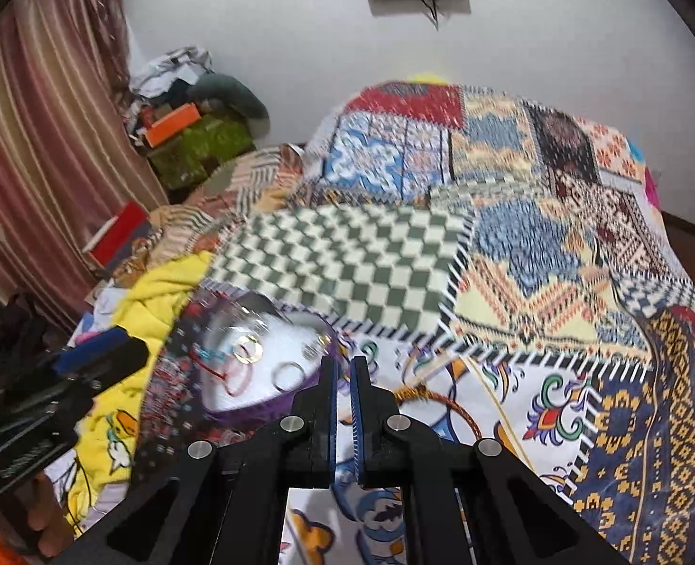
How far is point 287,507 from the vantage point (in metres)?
0.134

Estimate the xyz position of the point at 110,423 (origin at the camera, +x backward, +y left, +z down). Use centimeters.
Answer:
(-27.6, 33.3, 19.6)

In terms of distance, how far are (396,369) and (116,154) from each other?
178.9 centimetres

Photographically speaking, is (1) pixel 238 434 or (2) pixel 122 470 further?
(2) pixel 122 470

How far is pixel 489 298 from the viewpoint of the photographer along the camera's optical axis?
0.184 meters

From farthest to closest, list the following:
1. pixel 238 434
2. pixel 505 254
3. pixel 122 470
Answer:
pixel 122 470 → pixel 505 254 → pixel 238 434

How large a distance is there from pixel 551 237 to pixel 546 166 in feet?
0.902

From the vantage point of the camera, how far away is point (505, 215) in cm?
23.4

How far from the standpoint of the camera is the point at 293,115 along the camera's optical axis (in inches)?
54.16

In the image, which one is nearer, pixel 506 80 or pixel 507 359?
pixel 507 359

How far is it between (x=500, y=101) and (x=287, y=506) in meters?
0.728

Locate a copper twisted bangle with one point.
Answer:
(460, 409)

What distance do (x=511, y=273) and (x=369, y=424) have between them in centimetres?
17.2

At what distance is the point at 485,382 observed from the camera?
0.150 metres

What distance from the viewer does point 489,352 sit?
16.4 centimetres

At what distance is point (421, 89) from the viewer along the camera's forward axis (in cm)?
52.7

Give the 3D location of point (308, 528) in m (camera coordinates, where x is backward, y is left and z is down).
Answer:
(-0.125, 0.021, 0.142)

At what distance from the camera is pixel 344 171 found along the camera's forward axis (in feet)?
1.425
